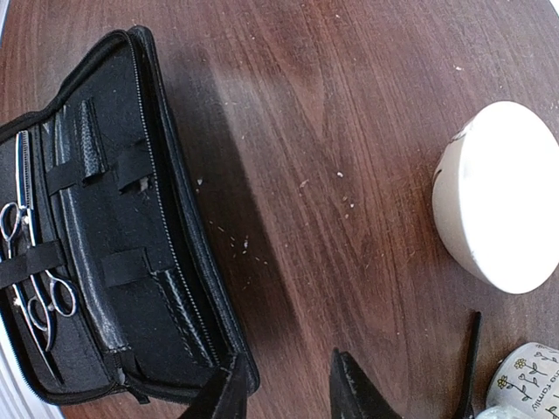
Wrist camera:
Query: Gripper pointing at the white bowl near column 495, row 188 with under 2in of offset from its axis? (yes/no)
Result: No
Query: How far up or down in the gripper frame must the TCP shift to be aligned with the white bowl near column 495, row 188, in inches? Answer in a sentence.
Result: You'd move 1.7in up.
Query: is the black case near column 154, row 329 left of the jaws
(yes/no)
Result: Yes
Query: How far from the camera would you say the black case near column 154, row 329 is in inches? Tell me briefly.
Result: Depth: 5.9in.
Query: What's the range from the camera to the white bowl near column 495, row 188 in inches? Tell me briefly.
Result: Maybe 5.2in.
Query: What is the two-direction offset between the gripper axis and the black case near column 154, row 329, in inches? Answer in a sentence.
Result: It's 3.0in to the left and 1.5in down.
